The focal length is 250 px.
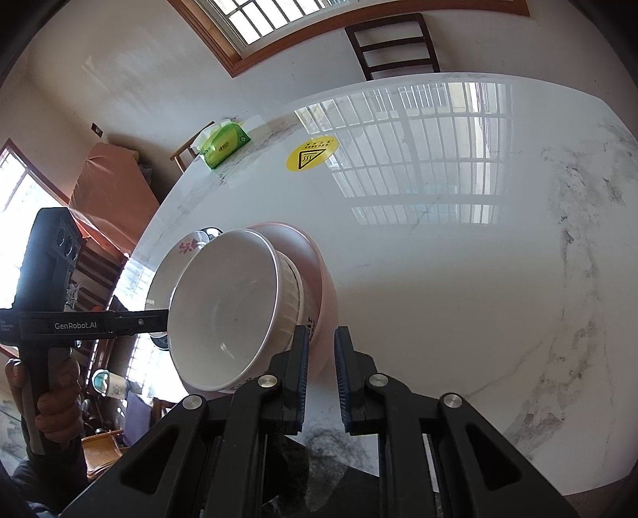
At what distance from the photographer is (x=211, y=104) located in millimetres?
1194

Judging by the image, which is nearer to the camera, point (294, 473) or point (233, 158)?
point (294, 473)

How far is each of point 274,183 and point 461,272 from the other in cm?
31.1

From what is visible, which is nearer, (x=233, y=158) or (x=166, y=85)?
(x=233, y=158)

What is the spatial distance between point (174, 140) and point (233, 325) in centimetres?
204.9

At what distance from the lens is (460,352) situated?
6.11 inches

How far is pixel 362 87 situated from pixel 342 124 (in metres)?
0.201

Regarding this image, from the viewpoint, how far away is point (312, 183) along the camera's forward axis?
33.3 cm

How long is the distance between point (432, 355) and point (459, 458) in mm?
134

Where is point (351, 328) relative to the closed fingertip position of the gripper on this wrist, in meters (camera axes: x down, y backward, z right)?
(0.013, -0.077, 0.027)

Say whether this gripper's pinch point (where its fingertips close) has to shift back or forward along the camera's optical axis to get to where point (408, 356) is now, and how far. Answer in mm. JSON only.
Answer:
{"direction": "forward", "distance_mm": 44}

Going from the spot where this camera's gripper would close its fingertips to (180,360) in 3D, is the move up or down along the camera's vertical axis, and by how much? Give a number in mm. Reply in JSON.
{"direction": "down", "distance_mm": 29}

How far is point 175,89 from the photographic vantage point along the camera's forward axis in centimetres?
108.7

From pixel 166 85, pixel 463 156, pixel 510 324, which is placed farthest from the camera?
pixel 166 85

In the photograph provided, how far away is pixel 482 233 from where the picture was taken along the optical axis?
0.189 meters

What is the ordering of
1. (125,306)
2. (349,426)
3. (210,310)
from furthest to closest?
(125,306)
(210,310)
(349,426)

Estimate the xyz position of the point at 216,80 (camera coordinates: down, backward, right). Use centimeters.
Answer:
(-111.2, -102.4, -59.2)

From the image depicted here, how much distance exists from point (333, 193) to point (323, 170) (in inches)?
2.42

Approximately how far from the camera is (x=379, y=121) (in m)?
0.350

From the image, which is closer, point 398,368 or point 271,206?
point 398,368

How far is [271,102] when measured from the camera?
1.136 metres

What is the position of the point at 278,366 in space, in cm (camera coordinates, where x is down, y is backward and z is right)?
(3.8, -9.2, -1.6)

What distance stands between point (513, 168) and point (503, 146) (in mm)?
46

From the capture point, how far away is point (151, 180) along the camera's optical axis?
6.911ft

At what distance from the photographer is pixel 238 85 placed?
1.049 meters

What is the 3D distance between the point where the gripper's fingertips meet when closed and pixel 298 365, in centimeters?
4.1

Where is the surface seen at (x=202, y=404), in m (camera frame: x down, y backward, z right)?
(0.044, -0.066, -0.038)
